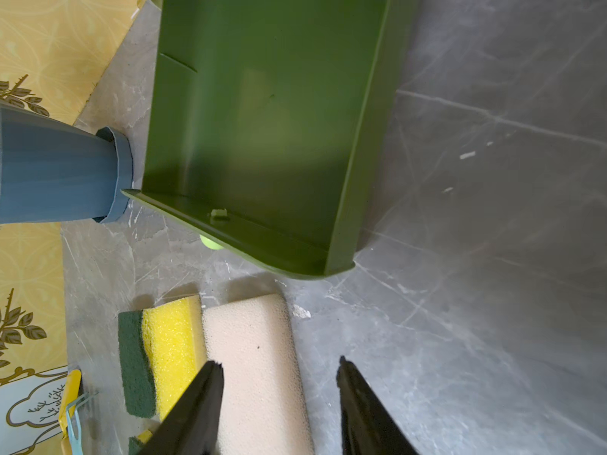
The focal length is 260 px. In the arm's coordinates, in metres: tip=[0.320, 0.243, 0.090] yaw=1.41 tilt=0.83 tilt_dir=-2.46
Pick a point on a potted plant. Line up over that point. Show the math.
Potted plant: at (3, 165)
Spot straight below the gripper: (360, 322)
Offset right in the image ≈ -0.317 m
Offset up in the image ≈ 0.118 m
Image right, in the arm's axes = (cos(yaw), sin(yaw)) = (cos(1.41), sin(1.41)) = (0.160, 0.987)
Image up, in the arm's axes = (-sin(yaw), cos(yaw)) = (-0.987, 0.160)
Move = offset right · image right + offset up · image up = -0.317 · (0.160, 0.987) + 0.118 · (-0.987, 0.160) = (-0.167, -0.294) m
Target = tip + move = (0.320, 0.243) + (-0.167, -0.294) = (0.153, -0.051) m
Length of the move = √((-0.167)² + (-0.294)²) = 0.338 m
Lined up before the move (within 0.02 m)? 0.338 ≥ 0.02, so no
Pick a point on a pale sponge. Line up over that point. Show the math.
Pale sponge: at (248, 335)
Spot straight below the gripper: (360, 322)
Offset right in the image ≈ -0.075 m
Offset up in the image ≈ -0.018 m
Image right, in the arm's axes = (cos(yaw), sin(yaw)) = (cos(1.41), sin(1.41)) = (0.160, 0.987)
Image up, in the arm's axes = (-sin(yaw), cos(yaw)) = (-0.987, 0.160)
Move = offset right · image right + offset up · image up = -0.075 · (0.160, 0.987) + (-0.018) · (-0.987, 0.160) = (0.006, -0.077) m
Target = tip + move = (0.320, 0.243) + (0.006, -0.077) = (0.326, 0.166) m
Length of the move = √(0.006² + (-0.077)²) = 0.077 m
Lined up before the move (within 0.02 m)? 0.077 ≥ 0.02, so no
